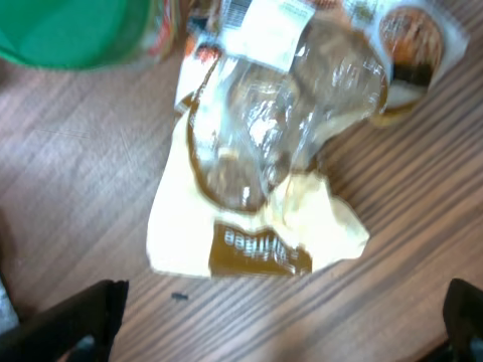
* **Vertical direction from the gripper axis to the round green lid at column 79, row 34 in wrist view:** up
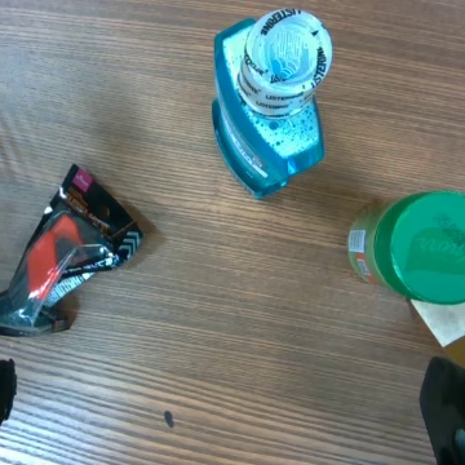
* **Vertical direction from the gripper axis to the blue bottle at column 274, row 49 in wrist view:** up
